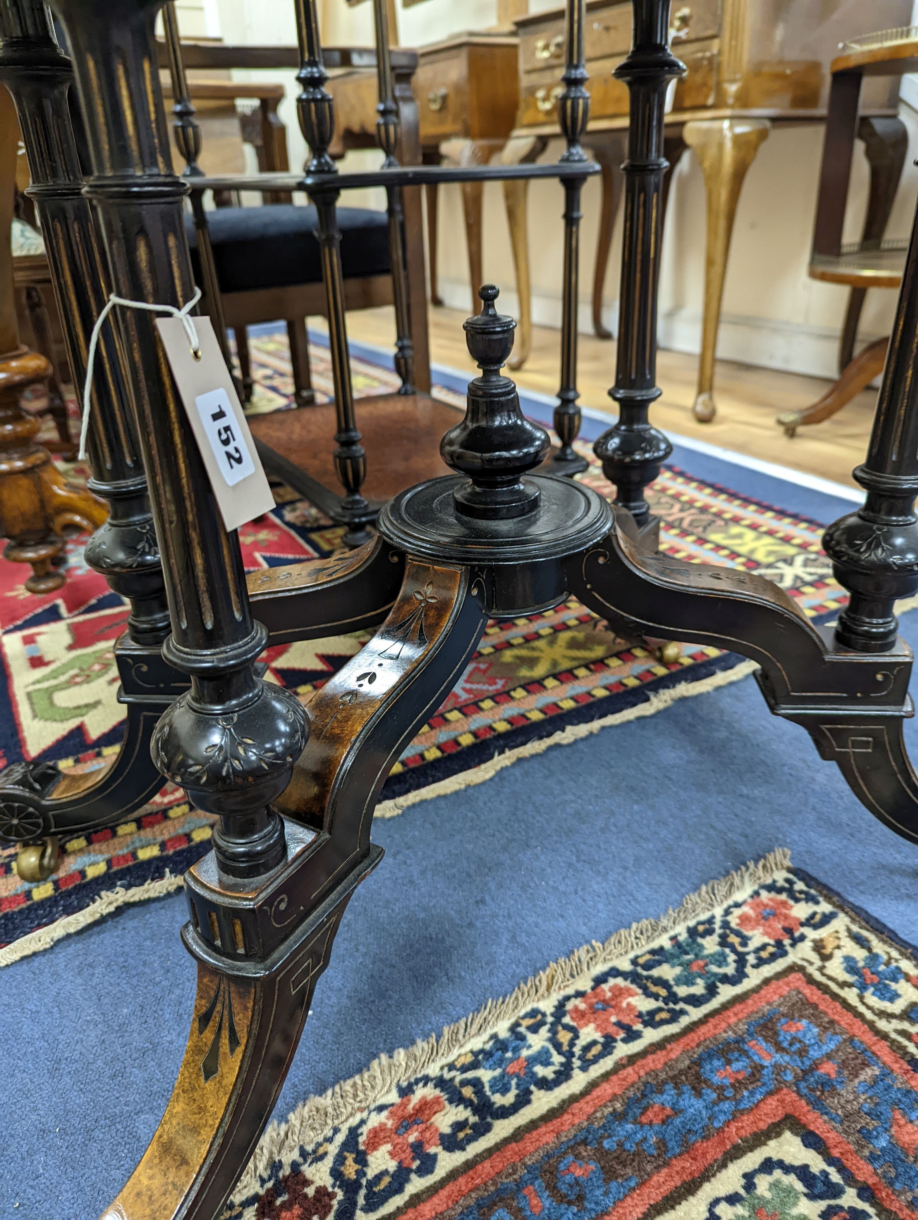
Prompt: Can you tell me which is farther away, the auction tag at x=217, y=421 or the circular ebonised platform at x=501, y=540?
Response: circular ebonised platform

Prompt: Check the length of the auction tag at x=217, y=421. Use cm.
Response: 10.7

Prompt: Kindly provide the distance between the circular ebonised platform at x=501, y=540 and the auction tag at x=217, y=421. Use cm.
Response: 27.1

